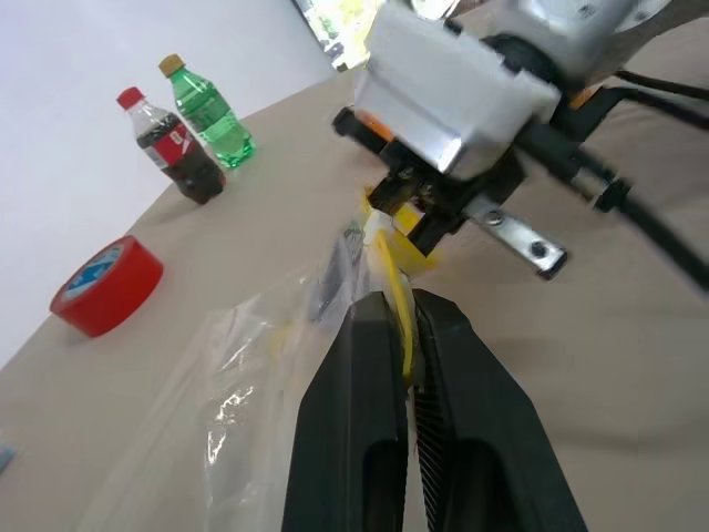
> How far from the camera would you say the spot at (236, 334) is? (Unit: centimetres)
about 31.0 centimetres
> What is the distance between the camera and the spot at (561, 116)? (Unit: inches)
about 6.1 inches
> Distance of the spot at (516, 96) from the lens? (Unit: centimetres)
about 11.5 centimetres
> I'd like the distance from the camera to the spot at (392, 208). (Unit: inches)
about 6.7 inches
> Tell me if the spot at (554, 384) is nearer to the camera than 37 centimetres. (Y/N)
Y
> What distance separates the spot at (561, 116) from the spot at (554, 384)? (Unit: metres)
about 0.098 metres
